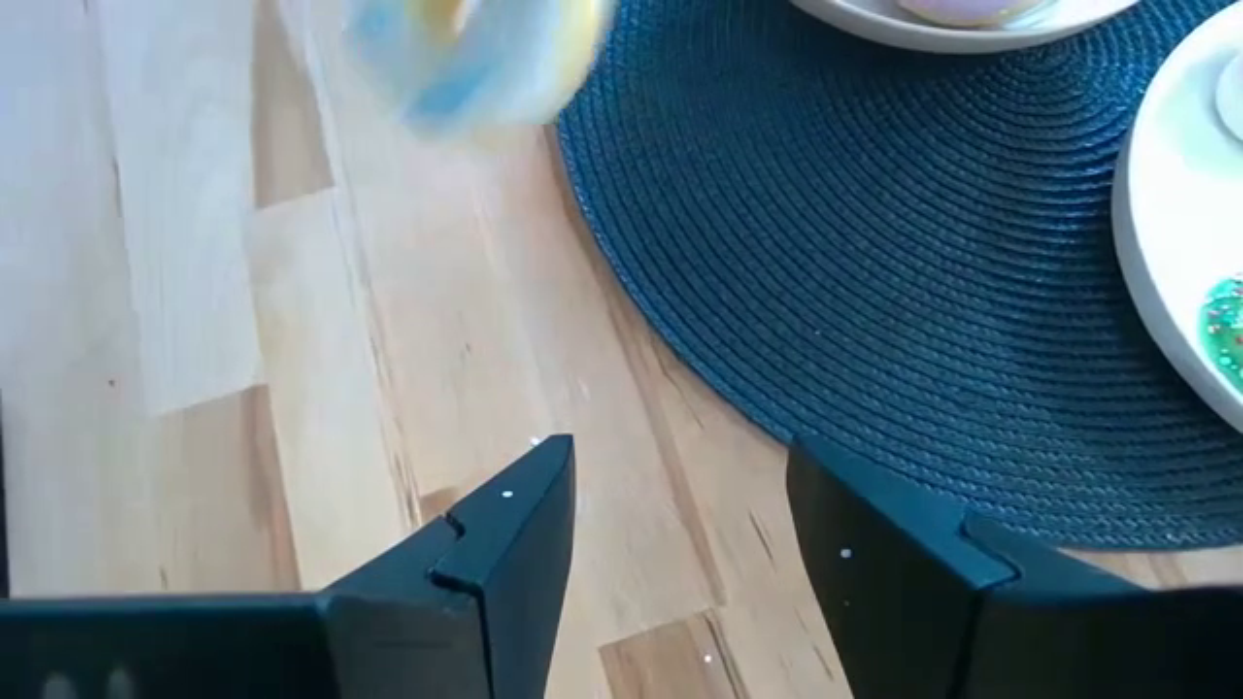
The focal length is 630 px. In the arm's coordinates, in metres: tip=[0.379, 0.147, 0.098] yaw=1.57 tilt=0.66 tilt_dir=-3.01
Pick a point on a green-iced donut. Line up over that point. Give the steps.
Green-iced donut: pixel (1214, 317)
Going straight down, the gripper lands at: (695, 500)
Gap right in the picture ≈ 0.166 m
Gap up in the picture ≈ 0.055 m
Picture right, in the arm's axes = (cos(yaw), sin(yaw)) = (cos(1.57), sin(1.57)) = (0.001, 1.000)
Picture up, in the arm's axes = (-sin(yaw), cos(yaw)) = (-1.000, 0.001)
Move = gap right · picture right + gap up · picture up = 0.166 · (0.001, 1.000) + 0.055 · (-1.000, 0.001) = (-0.055, 0.166) m
Goal = tip + move = (0.379, 0.147) + (-0.055, 0.166) = (0.324, 0.313) m
Length of the move = √((-0.055)² + 0.166²) = 0.175 m
Lined up before moving (within 0.02 m)? 0.175 ≥ 0.02, so no
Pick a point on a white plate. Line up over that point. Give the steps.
White plate: pixel (1179, 166)
Going straight down, the gripper lands at: (695, 500)
Gap right in the picture ≈ 0.175 m
Gap up in the picture ≈ 0.116 m
Picture right, in the arm's axes = (cos(yaw), sin(yaw)) = (cos(1.57), sin(1.57)) = (0.001, 1.000)
Picture up, in the arm's axes = (-sin(yaw), cos(yaw)) = (-1.000, 0.001)
Move = gap right · picture right + gap up · picture up = 0.175 · (0.001, 1.000) + 0.116 · (-1.000, 0.001) = (-0.116, 0.175) m
Goal = tip + move = (0.379, 0.147) + (-0.116, 0.175) = (0.263, 0.322) m
Length of the move = √((-0.116)² + 0.175²) = 0.210 m
Lined up before moving (within 0.02 m)? 0.210 ≥ 0.02, so no
